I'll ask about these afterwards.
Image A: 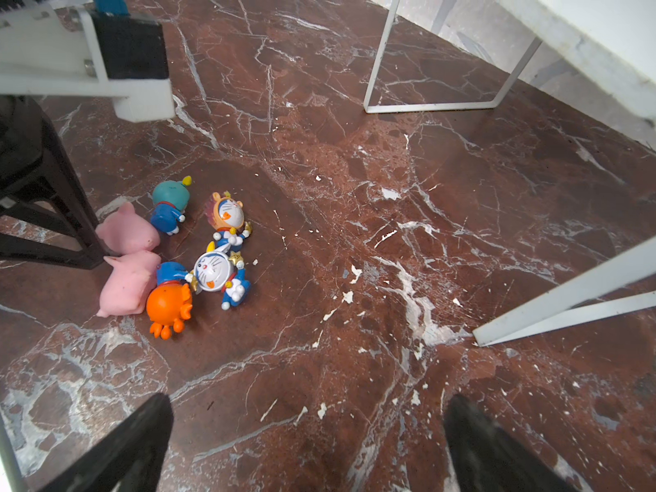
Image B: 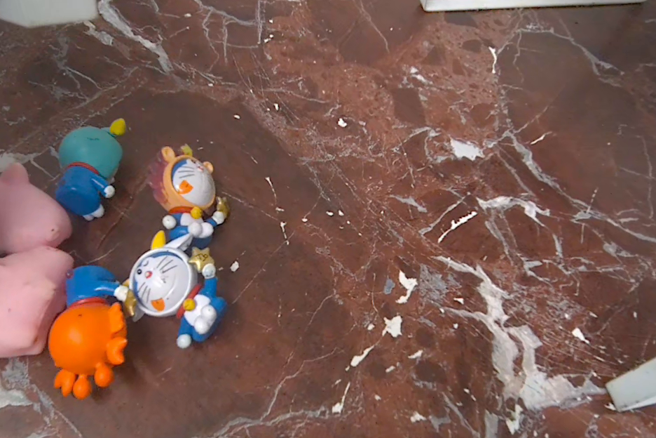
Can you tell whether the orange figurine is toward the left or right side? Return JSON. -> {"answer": "left"}
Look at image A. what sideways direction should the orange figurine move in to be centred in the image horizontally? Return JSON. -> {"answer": "right"}
